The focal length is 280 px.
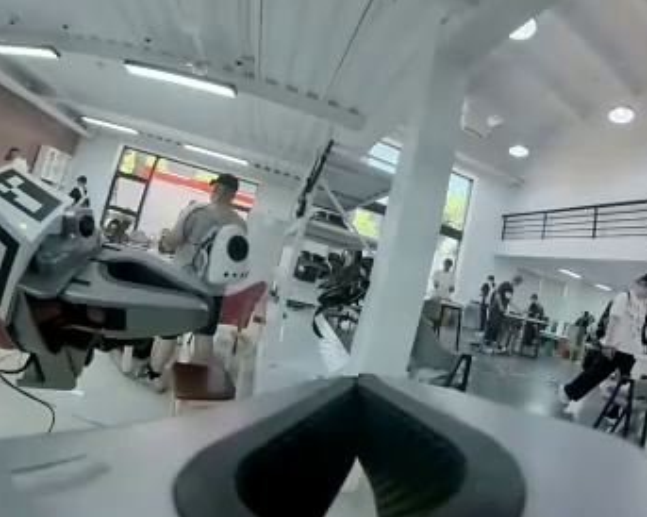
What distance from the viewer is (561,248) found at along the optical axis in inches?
211.21

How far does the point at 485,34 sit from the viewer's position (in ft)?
3.560

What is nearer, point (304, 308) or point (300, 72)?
point (300, 72)

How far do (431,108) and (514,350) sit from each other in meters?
5.230

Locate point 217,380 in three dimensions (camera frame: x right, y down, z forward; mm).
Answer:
(-606, 691, 1550)

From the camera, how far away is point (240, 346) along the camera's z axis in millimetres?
3182

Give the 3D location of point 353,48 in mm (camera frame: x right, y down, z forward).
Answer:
(198, -1616, 1860)

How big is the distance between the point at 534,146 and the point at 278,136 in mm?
6797

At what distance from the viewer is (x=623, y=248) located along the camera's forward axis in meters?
3.890

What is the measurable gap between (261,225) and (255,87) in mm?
3345

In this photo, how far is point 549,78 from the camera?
13.761 ft

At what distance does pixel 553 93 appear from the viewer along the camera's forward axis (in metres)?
4.539

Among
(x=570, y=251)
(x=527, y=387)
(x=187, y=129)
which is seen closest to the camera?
(x=527, y=387)

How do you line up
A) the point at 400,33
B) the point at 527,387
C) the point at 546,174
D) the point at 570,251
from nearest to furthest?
the point at 400,33, the point at 527,387, the point at 570,251, the point at 546,174

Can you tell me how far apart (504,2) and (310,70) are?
1.817 m

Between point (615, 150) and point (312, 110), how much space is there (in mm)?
6781

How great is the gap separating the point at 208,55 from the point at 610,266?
309.95 inches

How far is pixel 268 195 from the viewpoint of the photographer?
5.946m

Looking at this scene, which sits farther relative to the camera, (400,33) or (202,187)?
(202,187)

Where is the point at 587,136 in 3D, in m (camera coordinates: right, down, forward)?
(6.413, -2.930, 4.883)

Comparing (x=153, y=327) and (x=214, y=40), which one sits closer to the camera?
(x=153, y=327)

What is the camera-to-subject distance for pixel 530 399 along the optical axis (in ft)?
7.987

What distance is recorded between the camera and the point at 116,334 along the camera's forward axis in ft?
0.613
